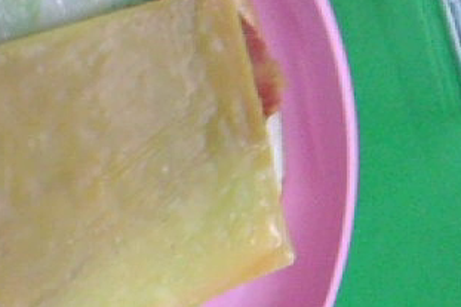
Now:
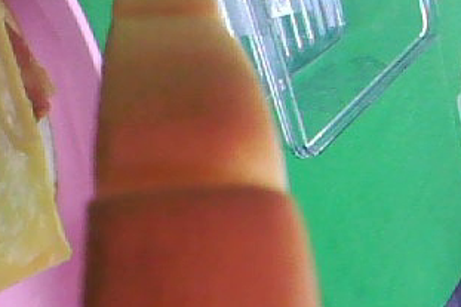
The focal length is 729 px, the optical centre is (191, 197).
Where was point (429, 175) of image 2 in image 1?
out of view
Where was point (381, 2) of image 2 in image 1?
out of view
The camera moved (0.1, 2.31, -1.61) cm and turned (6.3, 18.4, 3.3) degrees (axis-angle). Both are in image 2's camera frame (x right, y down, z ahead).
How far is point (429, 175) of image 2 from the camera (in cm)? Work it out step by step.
Match in image 1: out of view, so can't triangulate
Depth ≈ 48.0 cm
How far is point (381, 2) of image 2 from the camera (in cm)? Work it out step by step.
Match in image 1: out of view, so can't triangulate
Depth ≈ 37.8 cm
